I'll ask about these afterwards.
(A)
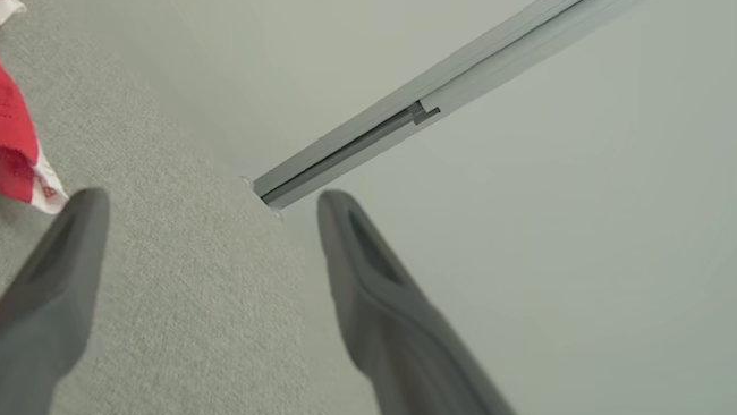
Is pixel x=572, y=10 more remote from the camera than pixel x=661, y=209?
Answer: no
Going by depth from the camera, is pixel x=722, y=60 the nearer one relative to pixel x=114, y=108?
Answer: no
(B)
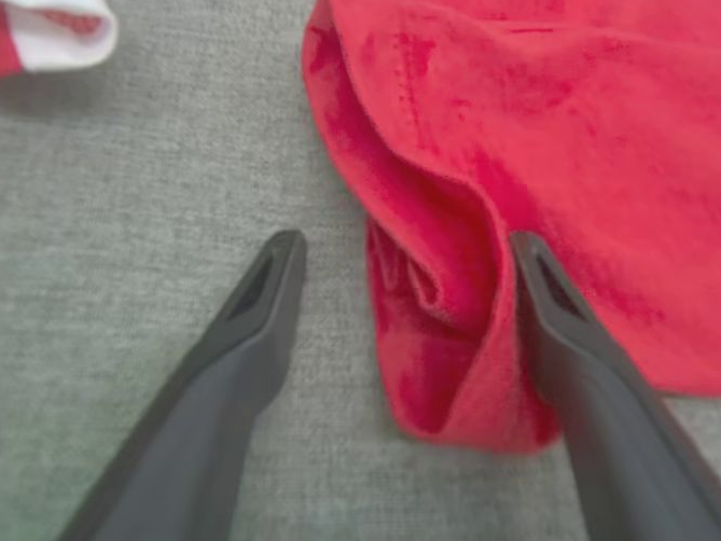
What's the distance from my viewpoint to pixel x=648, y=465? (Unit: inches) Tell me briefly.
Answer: Roughly 2.4 inches.
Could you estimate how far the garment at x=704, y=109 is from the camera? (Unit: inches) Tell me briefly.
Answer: Maybe 4.5 inches.
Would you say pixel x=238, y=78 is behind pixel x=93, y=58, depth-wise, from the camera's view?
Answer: yes
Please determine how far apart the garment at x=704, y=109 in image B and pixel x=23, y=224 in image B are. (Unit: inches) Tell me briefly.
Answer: approx 5.7 inches
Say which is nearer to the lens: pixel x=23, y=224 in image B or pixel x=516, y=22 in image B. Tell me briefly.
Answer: That would be pixel x=23, y=224 in image B.
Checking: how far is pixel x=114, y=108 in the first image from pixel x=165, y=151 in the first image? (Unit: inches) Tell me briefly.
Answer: 1.7 inches or so.
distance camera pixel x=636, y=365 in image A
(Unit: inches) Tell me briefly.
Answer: The depth is 40.8 inches.
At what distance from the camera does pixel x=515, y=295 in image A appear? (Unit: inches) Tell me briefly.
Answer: Depth: 36.7 inches.
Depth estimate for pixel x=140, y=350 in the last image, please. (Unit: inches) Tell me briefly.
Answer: That's 3.6 inches.
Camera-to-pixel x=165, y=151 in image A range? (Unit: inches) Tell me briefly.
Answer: Around 13.5 inches.
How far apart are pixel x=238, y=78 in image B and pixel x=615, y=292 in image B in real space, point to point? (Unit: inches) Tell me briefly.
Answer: roughly 3.5 inches
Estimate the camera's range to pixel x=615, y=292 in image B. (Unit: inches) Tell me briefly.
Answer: It's 3.9 inches away.
